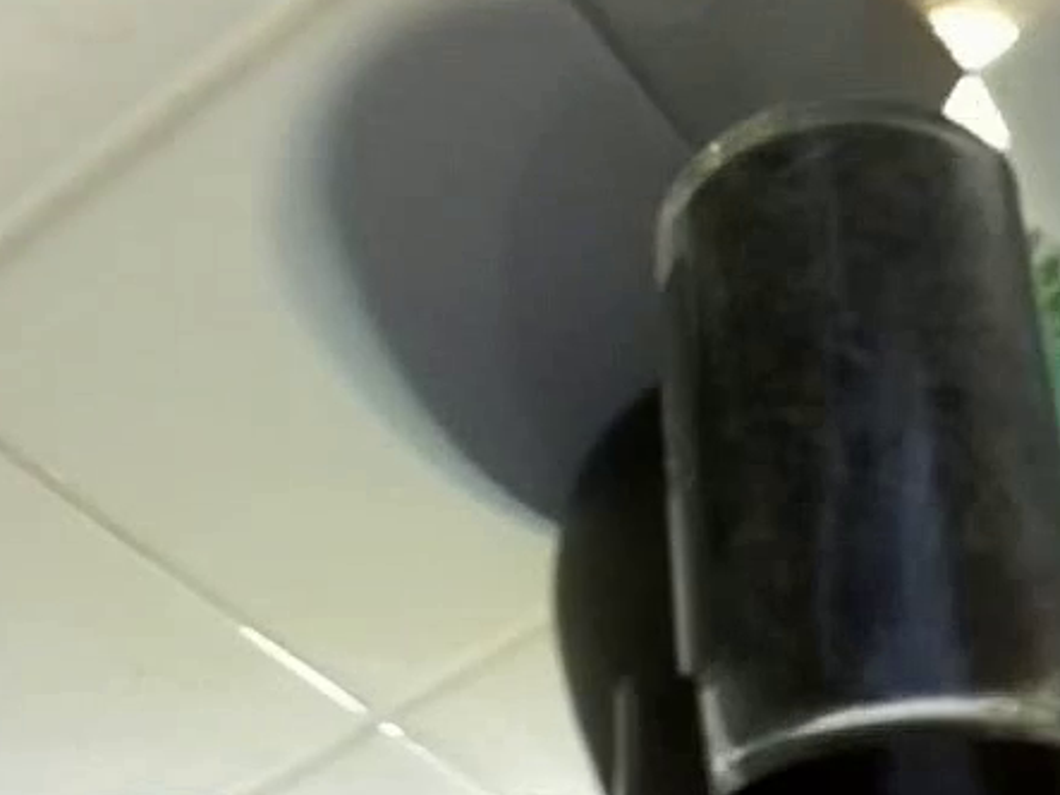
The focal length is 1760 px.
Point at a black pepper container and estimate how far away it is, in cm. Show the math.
Pixel: (876, 559)
Endpoints: (669, 471), (1055, 416)
Size in pixels = sqrt((1055 - 669)^2 + (471 - 416)^2) = 390 px
True size ≈ 4.1 cm
Depth = focal length * true size / size in pixels = 1760 * 4.1 / 390 = 18.5 cm
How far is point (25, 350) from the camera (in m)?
0.349
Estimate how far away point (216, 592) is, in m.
0.405
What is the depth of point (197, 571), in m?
0.399
